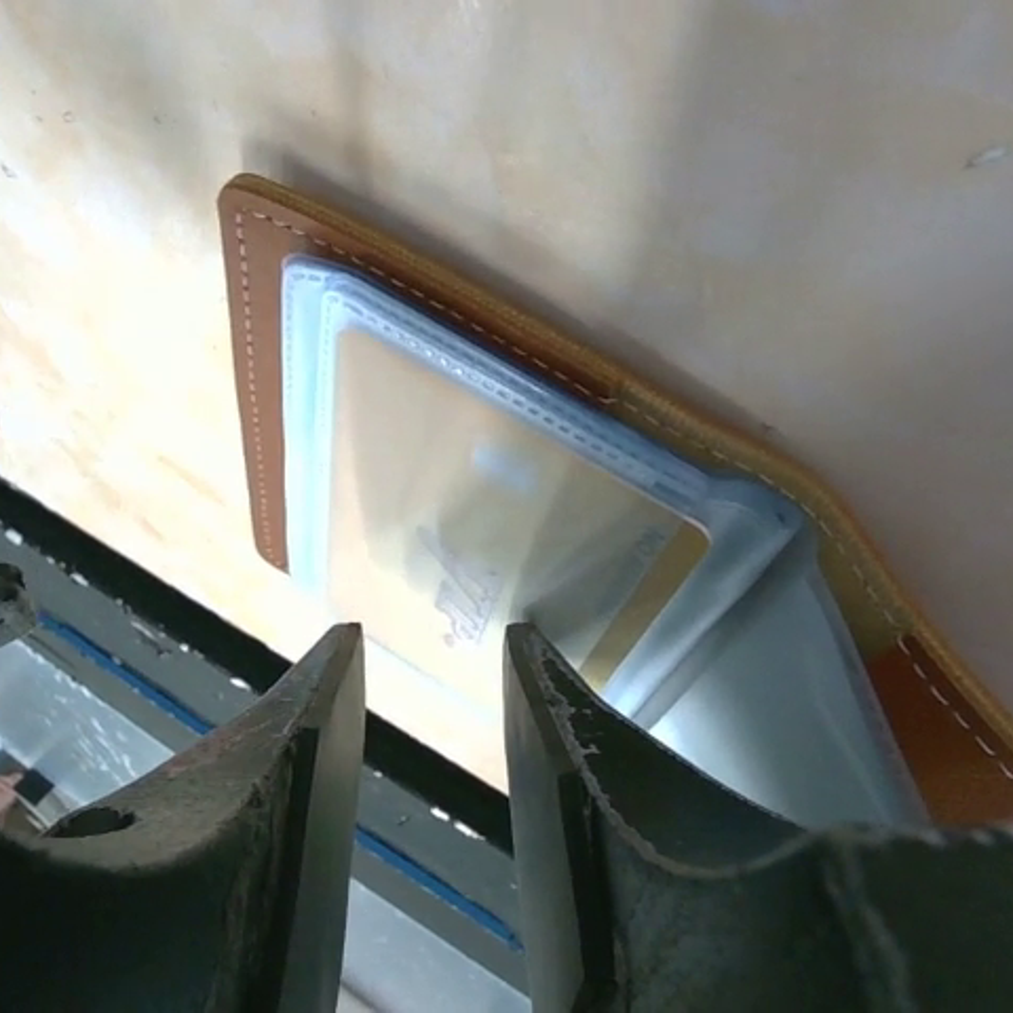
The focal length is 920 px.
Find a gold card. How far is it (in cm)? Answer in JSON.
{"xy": [492, 532], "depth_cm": 13.5}
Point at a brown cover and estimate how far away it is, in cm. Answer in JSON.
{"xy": [988, 775], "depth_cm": 11.0}
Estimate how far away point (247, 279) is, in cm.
13.1
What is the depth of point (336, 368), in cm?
12.8
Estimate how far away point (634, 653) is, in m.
0.136
